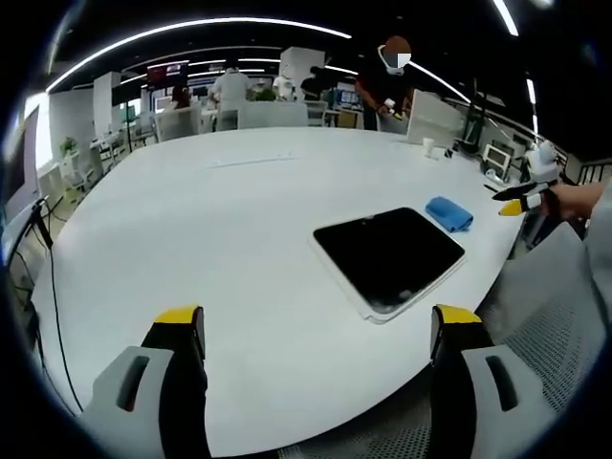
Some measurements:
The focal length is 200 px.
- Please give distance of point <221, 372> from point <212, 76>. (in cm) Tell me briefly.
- 573.7cm or so.
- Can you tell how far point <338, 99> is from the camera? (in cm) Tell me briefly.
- Roughly 463.3cm.
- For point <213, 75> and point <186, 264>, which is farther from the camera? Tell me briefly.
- Point <213, 75>, by depth.
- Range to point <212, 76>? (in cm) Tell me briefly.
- About 353.0cm.
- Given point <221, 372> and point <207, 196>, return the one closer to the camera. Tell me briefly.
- Should be point <221, 372>.
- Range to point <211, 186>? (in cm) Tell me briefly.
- 45.4cm.
